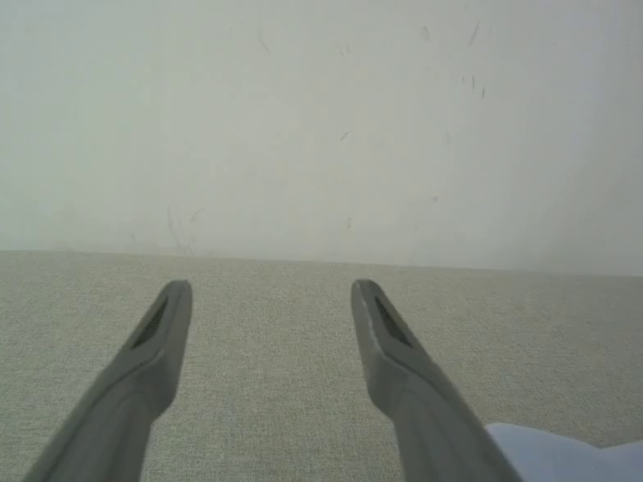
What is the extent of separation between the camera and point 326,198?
0.61m

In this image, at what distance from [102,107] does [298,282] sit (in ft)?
1.14

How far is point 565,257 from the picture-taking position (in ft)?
2.40

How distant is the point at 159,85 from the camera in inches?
19.42

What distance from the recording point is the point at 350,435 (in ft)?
0.81

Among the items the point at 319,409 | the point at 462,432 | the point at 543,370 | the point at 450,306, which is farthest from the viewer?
the point at 450,306

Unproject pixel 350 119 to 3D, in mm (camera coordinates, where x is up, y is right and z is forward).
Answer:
(165, 38, 554)

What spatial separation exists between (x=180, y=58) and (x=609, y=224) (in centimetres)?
71.8

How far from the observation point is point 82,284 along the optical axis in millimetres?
365

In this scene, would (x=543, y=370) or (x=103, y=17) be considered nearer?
(x=543, y=370)

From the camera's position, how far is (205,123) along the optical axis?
0.53m

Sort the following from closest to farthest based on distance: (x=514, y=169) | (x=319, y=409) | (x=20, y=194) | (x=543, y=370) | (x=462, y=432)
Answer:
(x=462, y=432) → (x=319, y=409) → (x=543, y=370) → (x=20, y=194) → (x=514, y=169)

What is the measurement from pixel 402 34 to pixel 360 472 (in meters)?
0.48

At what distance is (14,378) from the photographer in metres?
0.25

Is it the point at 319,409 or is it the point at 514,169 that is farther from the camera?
the point at 514,169

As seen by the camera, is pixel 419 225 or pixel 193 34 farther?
pixel 419 225

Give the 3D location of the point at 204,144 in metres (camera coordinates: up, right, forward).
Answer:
(0.131, -0.161, 0.540)

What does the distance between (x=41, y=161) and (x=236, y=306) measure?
0.39 meters

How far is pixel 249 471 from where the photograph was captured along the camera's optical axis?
21.8cm

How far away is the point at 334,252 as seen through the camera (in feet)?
2.15

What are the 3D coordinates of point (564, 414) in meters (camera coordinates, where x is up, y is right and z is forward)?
(-0.115, 0.159, 0.280)

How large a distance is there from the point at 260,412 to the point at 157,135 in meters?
0.41

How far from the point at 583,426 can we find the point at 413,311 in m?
0.14
